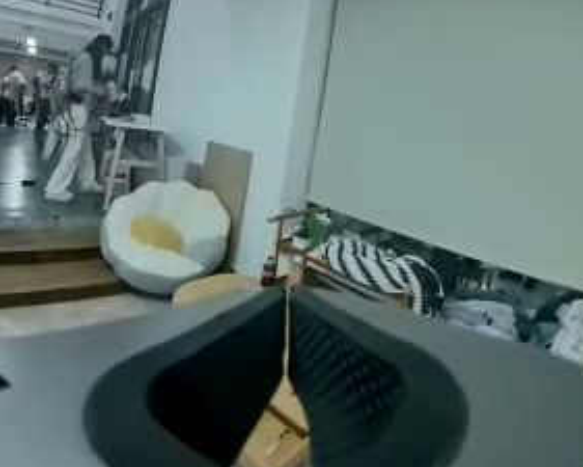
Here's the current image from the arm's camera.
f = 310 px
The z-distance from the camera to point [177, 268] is 1.981 metres.
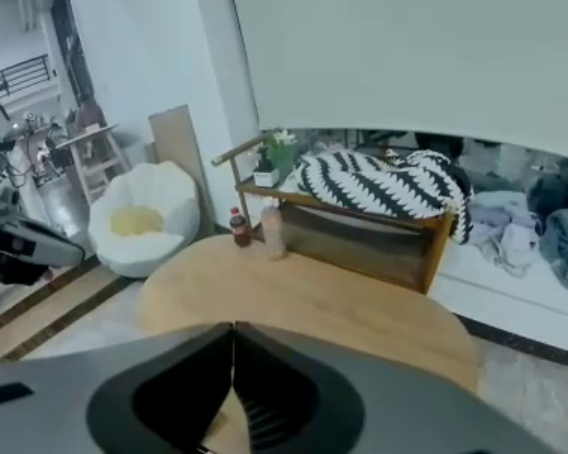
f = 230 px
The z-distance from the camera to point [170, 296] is 0.684 metres.
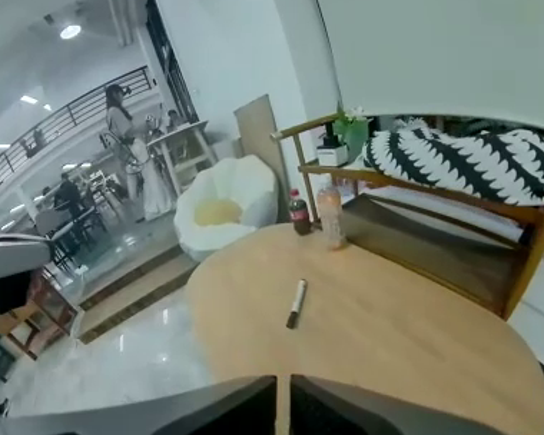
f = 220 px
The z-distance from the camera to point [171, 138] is 2.048 metres.
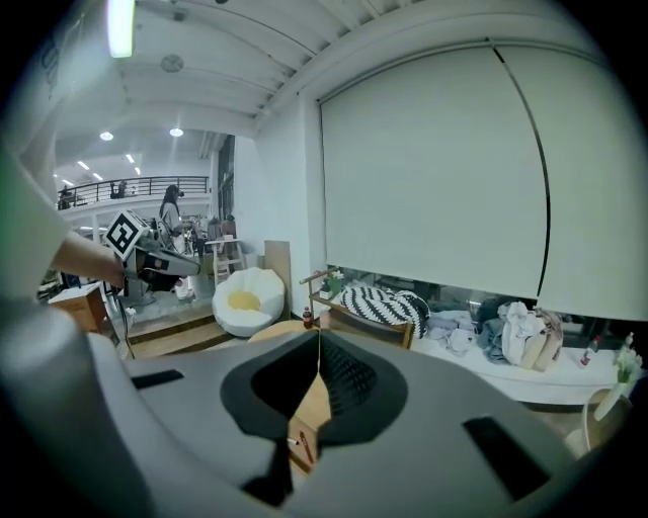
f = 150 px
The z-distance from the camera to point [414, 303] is 0.726 metres.
